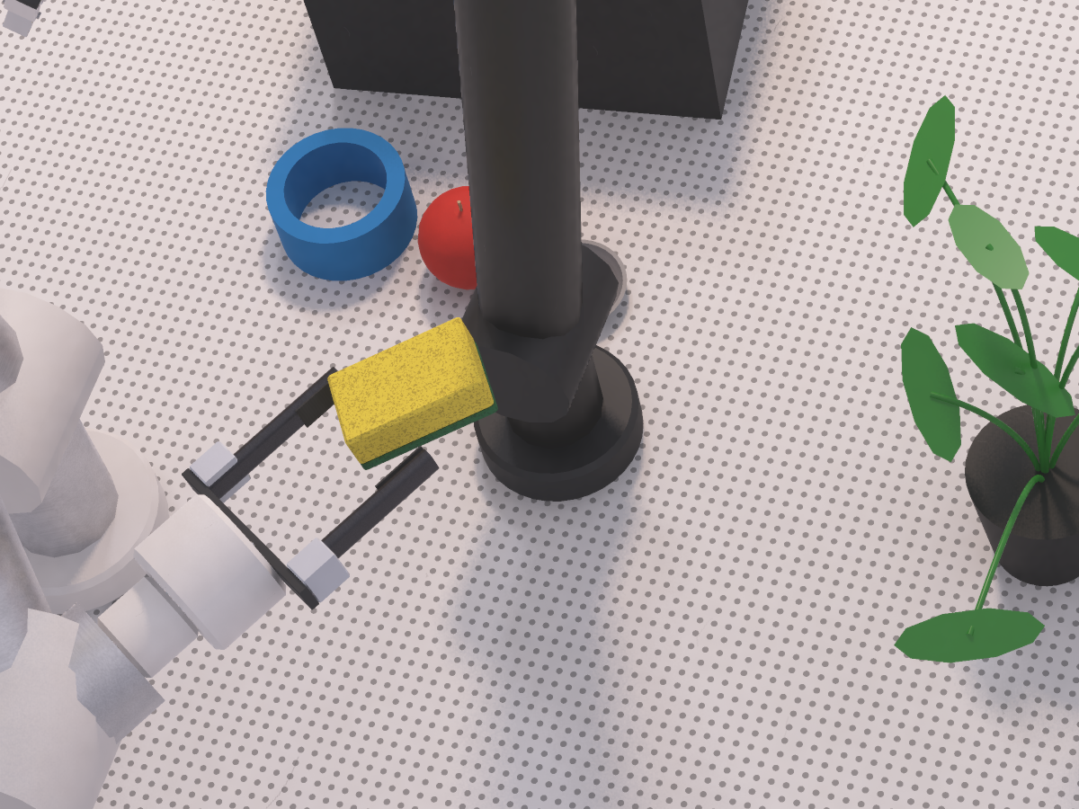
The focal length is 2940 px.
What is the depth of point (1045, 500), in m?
1.850
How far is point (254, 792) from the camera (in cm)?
192.8
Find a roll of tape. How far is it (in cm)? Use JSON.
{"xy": [329, 169], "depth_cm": 216.5}
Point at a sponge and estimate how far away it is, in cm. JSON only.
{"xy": [412, 394], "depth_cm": 173.9}
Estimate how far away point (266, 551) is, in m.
1.716
